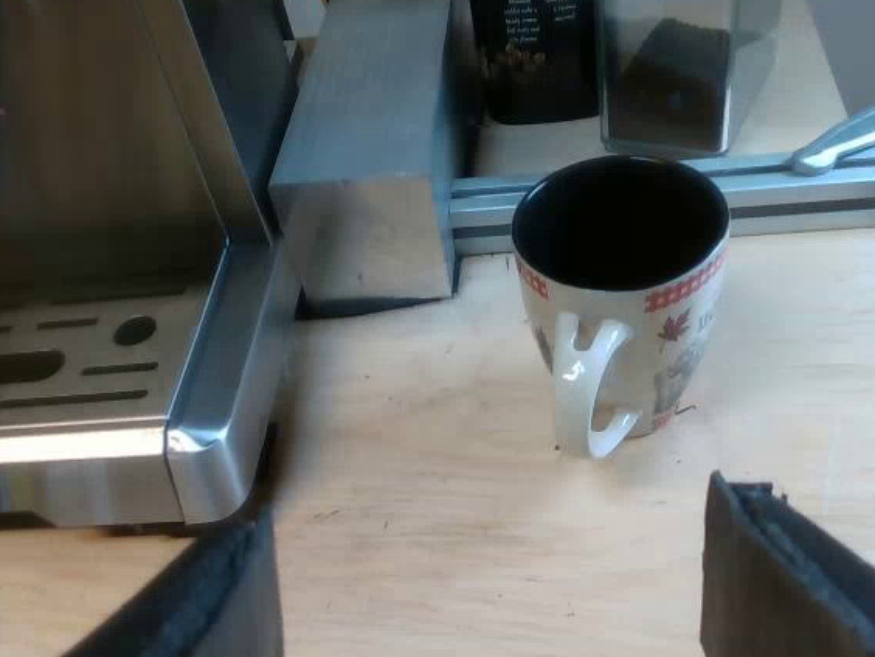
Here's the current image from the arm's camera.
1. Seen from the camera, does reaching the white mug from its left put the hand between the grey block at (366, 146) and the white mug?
yes
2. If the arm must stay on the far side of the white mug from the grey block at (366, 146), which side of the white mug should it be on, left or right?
right
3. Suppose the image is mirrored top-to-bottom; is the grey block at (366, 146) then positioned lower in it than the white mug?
yes
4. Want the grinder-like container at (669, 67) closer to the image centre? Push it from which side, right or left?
right
